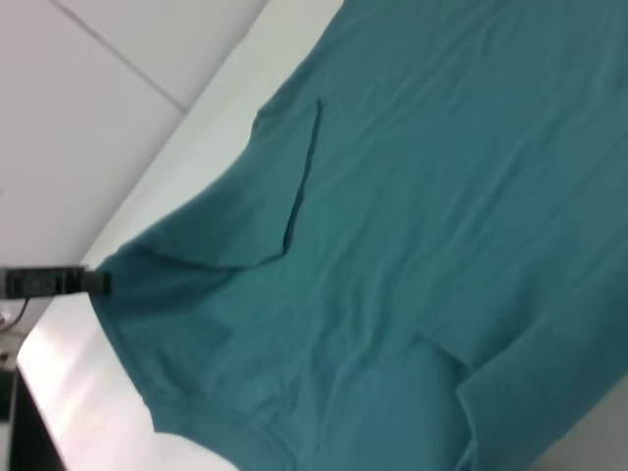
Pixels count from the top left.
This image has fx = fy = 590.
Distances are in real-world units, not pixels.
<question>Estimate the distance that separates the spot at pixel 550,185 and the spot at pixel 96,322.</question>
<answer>54.4 centimeters or so.</answer>
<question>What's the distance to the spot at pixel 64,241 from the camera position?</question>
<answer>Estimated at 87.5 centimeters.</answer>
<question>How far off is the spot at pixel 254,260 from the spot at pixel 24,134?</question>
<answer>I get 52.9 centimeters.</answer>
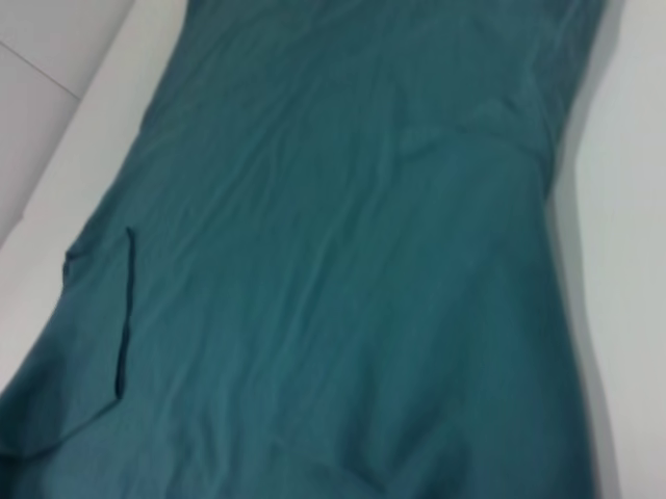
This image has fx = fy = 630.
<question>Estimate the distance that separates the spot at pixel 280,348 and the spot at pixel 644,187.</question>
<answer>19.7 centimeters or so.</answer>
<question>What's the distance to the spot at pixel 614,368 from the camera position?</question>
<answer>Estimated at 23.2 centimeters.</answer>
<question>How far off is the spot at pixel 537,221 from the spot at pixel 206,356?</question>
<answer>I get 22.1 centimeters.</answer>
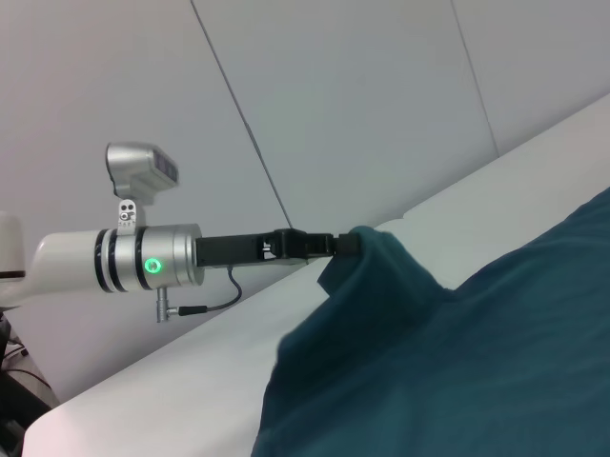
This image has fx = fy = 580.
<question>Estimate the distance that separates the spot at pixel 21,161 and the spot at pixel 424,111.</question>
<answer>58.4 centimeters or so.</answer>
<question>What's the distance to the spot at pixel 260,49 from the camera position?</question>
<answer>Estimated at 81.0 centimeters.</answer>
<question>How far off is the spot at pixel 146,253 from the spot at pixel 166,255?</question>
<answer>I get 1.7 centimeters.</answer>
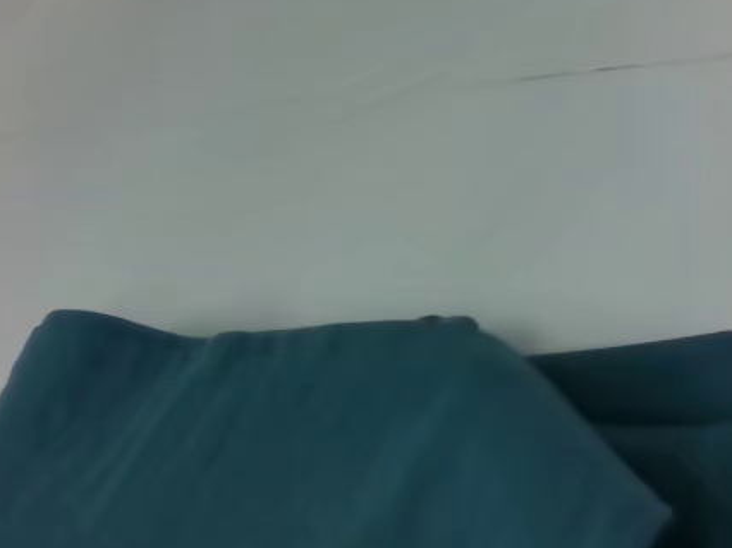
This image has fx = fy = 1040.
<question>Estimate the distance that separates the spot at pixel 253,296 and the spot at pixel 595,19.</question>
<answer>16.6 centimeters or so.</answer>
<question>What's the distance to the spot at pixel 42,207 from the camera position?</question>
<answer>Estimated at 53.4 centimeters.</answer>
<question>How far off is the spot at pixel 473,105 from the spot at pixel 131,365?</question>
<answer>I get 16.4 centimeters.</answer>
